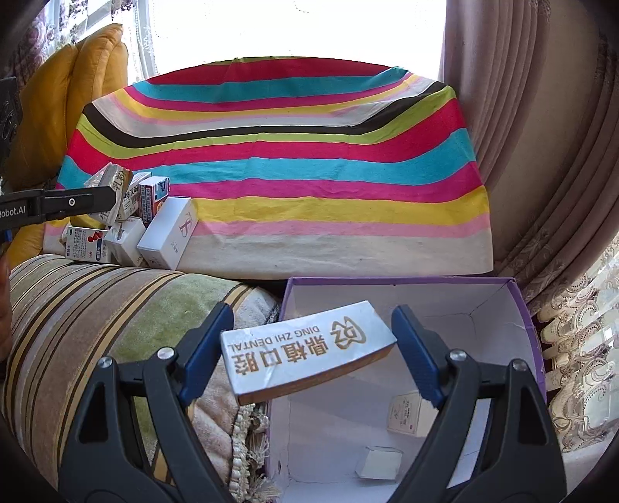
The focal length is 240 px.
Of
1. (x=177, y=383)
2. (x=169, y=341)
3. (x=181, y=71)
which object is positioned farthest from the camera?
(x=181, y=71)

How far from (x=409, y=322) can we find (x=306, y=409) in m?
0.230

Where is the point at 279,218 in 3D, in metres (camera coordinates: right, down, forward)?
(-0.042, -0.028, 0.296)

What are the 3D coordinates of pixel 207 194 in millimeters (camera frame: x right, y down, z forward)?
(-155, -68, 324)

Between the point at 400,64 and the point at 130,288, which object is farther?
the point at 400,64

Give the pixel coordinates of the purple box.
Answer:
[518, 310]

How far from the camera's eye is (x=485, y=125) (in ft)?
1.209

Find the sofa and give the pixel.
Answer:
[97, 310]

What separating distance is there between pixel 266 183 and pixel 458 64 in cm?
45.1

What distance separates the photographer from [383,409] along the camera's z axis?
0.234m

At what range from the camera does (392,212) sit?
1.027 ft

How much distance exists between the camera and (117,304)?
0.133m

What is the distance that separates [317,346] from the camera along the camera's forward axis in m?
0.094

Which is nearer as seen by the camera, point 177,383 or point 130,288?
point 177,383

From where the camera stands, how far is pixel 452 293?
0.862 ft

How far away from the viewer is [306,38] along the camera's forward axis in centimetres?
50.3

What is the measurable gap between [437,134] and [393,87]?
0.261m

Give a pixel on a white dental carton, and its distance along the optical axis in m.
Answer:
[306,348], 0.092 m

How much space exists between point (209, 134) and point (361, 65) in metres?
0.465

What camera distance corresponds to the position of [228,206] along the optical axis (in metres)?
0.308
